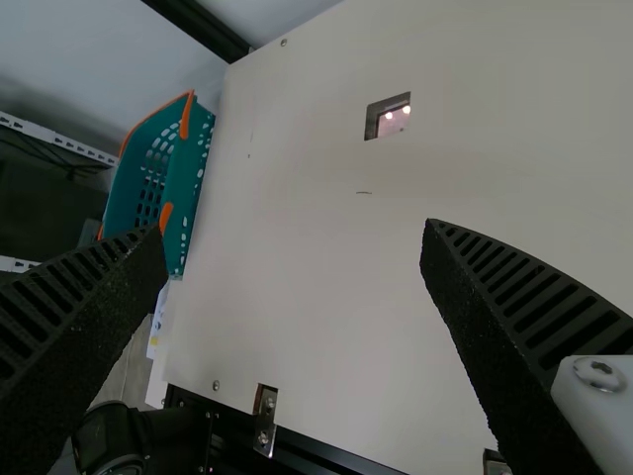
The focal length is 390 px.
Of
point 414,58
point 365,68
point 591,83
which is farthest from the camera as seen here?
point 365,68

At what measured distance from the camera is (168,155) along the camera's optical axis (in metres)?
0.942

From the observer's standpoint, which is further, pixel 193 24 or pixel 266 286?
pixel 193 24

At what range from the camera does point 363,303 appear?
429 mm

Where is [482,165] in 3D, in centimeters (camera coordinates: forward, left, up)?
(37.8, -16.1, 7.0)

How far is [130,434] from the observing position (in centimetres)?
47.8

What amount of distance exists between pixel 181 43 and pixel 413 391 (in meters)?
0.811

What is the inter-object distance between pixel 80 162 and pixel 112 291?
1.363 meters

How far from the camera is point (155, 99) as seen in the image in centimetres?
105.6

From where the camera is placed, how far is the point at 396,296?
0.406 m

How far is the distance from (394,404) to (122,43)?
2.947 feet

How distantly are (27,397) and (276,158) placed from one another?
556 mm

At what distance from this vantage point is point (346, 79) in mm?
537

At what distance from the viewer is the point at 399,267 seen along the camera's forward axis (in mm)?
411

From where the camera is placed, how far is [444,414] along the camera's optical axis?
1.130ft

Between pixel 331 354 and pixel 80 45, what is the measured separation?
0.894 meters

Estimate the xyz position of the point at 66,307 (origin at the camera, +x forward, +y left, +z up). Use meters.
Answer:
(0.077, 0.050, -0.014)

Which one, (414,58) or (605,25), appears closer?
(605,25)

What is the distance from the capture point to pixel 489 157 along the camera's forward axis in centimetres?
37.5

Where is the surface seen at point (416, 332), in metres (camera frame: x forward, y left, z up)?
(0.380, -0.098, -0.093)

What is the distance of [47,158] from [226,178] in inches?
34.84

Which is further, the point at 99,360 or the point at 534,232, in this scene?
the point at 534,232

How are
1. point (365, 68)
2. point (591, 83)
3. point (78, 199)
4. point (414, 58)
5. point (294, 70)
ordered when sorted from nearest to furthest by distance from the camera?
point (591, 83), point (414, 58), point (365, 68), point (294, 70), point (78, 199)
